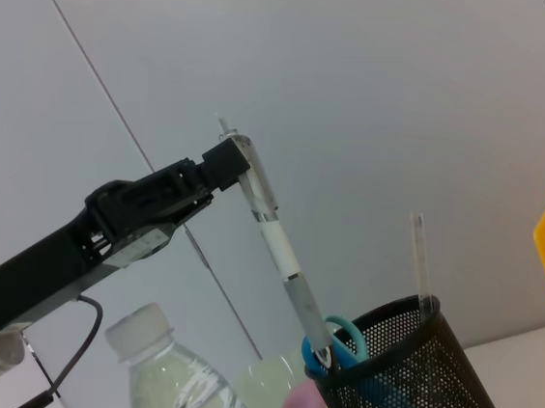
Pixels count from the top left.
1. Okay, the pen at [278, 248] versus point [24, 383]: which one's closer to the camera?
the pen at [278, 248]
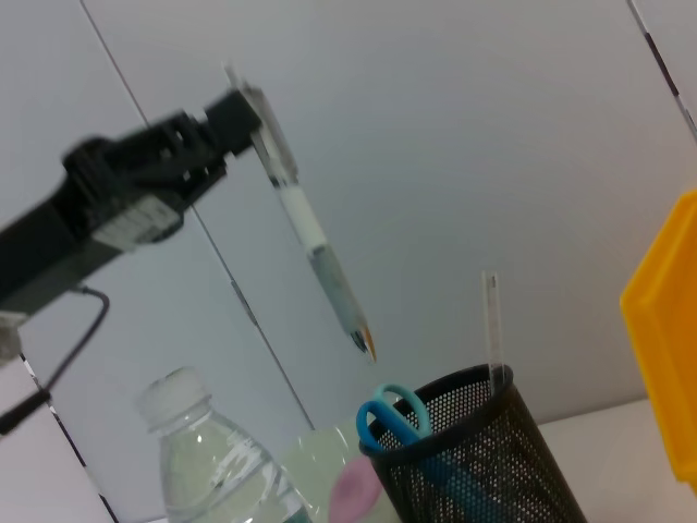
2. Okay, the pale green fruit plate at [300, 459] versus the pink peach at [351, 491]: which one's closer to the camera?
the pink peach
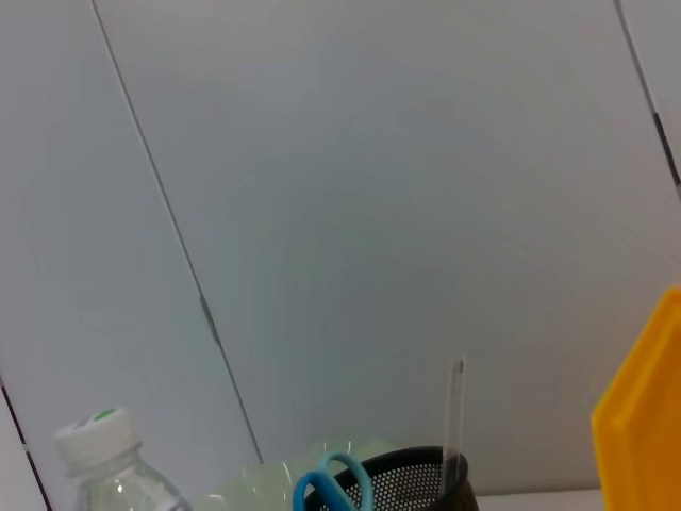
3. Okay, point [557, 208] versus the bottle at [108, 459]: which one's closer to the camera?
the bottle at [108, 459]
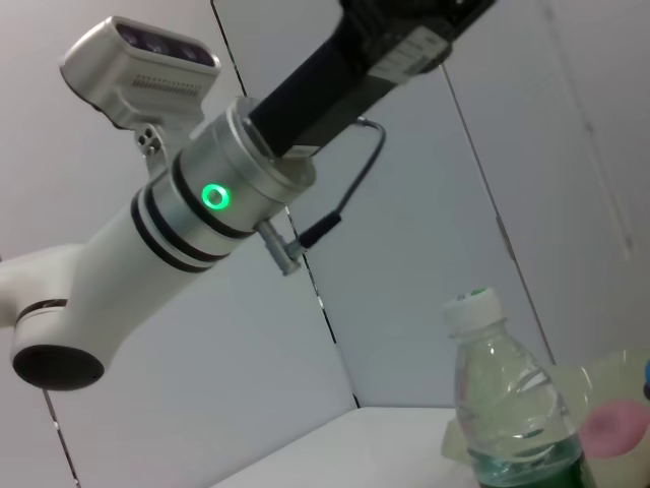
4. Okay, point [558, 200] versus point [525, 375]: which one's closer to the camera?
point [525, 375]
